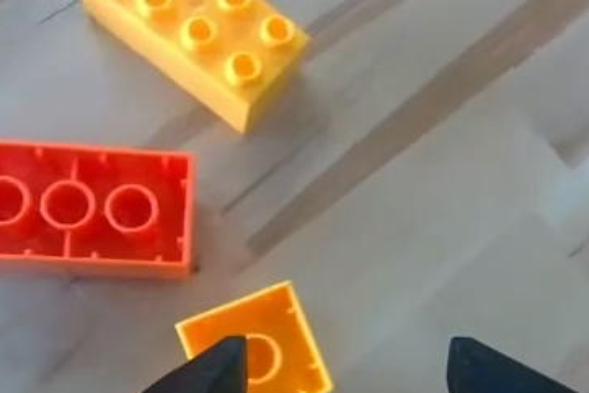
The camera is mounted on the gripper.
Q1. If the small orange block near (289, 379) slides right in the image, does the sideways gap between it and the red block near (70, 209) get smaller?
A1. No

Q2. To increase the gap between the small orange block near (289, 379) and the red block near (70, 209) by moving only the small orange block near (289, 379), do I sweep it left or right in the image?
A2. Right

Q3. Reading the image line by line, starting at the top like a page of text, which of the small orange block near (289, 379) or the red block near (70, 209) comes earlier?
A3. The red block

